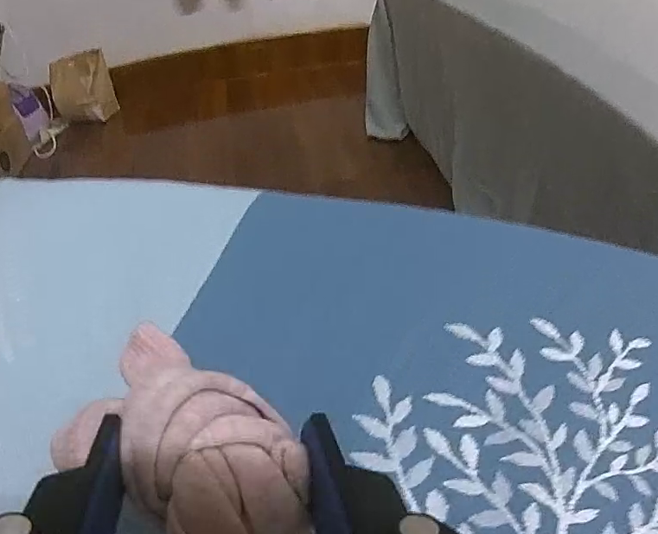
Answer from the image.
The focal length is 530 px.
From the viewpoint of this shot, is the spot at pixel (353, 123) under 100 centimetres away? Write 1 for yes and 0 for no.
0

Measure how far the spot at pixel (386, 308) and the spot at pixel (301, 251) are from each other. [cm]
5.6 centimetres

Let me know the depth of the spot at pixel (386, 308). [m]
0.230 metres

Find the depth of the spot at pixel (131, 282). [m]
0.253 metres

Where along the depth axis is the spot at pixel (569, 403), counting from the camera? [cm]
18.7 centimetres

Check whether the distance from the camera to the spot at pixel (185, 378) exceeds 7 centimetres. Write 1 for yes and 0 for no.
1

